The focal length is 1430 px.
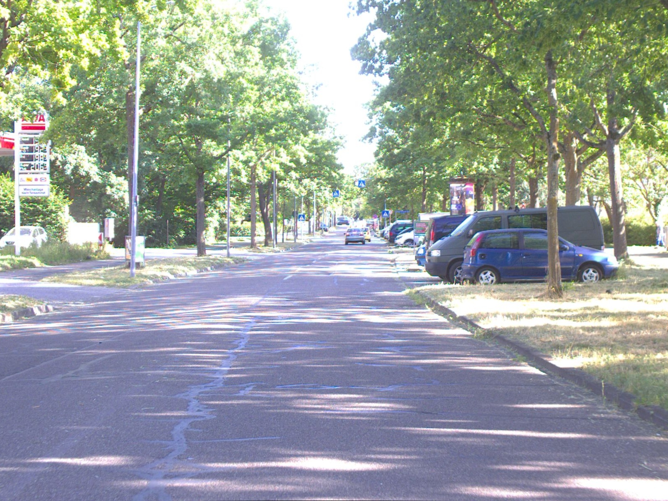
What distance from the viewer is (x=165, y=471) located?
8.91 metres

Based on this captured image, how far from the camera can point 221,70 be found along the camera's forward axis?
50.2 m

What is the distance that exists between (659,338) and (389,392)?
6.03 metres

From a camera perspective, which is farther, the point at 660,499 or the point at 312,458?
the point at 312,458

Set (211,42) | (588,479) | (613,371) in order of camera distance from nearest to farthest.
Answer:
1. (588,479)
2. (613,371)
3. (211,42)

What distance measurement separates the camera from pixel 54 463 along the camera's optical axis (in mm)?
9185

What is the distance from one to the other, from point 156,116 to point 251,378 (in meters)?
41.3

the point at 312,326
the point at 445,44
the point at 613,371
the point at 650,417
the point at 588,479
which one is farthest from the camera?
the point at 445,44

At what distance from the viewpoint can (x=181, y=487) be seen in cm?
831

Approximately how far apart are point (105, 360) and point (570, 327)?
22.2 feet

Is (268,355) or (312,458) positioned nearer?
(312,458)

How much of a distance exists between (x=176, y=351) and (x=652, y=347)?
19.3ft

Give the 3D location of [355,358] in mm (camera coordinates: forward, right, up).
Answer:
(16794, 248, -1261)

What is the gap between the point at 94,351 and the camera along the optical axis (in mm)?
18563

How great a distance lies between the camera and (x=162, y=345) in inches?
741

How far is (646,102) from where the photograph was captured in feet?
119

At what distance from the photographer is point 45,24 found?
29630mm

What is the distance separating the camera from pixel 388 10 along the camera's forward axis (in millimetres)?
26302

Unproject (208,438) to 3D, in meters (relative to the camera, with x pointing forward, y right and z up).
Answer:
(10.15, -0.89, -1.33)

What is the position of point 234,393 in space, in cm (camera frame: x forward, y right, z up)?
(1323, -92, -131)

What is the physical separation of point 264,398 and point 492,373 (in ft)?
10.8

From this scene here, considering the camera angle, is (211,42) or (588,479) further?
(211,42)

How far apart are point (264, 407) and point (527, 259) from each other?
22464 millimetres
